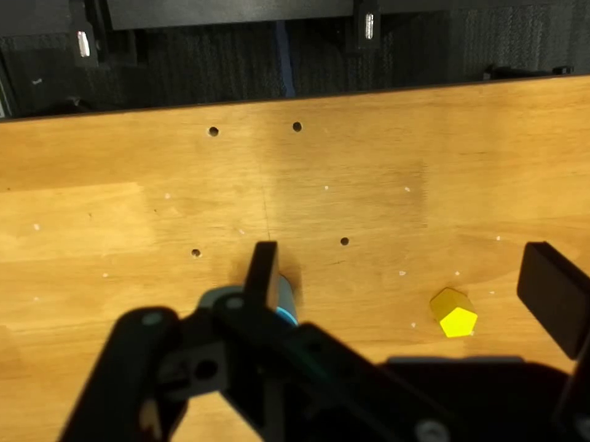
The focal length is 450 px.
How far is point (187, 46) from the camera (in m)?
1.21
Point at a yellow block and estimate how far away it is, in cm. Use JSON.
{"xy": [454, 315], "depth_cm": 50.1}
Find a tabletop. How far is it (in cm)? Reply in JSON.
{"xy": [112, 234], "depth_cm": 48.1}
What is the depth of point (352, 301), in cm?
52.0
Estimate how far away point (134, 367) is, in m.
0.09
